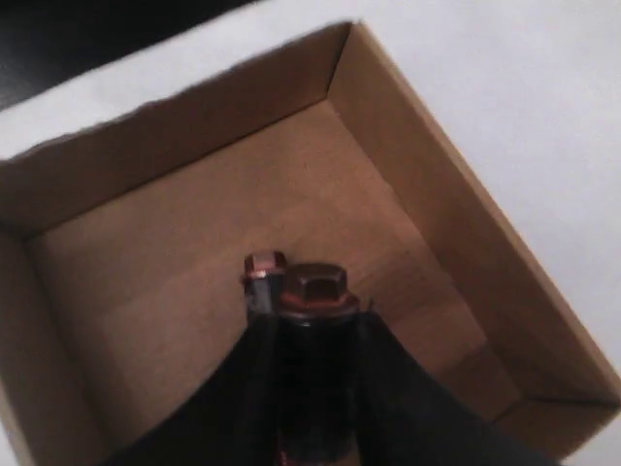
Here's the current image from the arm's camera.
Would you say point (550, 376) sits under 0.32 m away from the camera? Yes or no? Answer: yes
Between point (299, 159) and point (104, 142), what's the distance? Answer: around 0.085 m
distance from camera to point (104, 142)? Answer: around 0.167 m
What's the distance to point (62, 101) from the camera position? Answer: around 0.217 m
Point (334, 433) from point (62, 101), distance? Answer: around 0.190 m
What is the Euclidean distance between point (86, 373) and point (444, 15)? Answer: around 0.238 m
